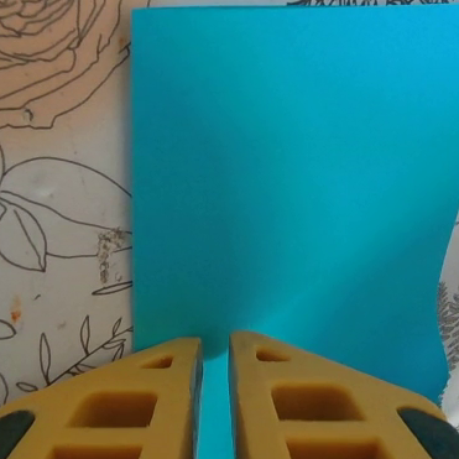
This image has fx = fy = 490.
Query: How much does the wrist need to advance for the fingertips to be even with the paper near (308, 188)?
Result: Approximately 0.014 m.
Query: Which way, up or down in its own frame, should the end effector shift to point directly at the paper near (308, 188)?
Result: Move the gripper up.
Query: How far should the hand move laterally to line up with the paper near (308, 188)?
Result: Just about 0.018 m to the right.
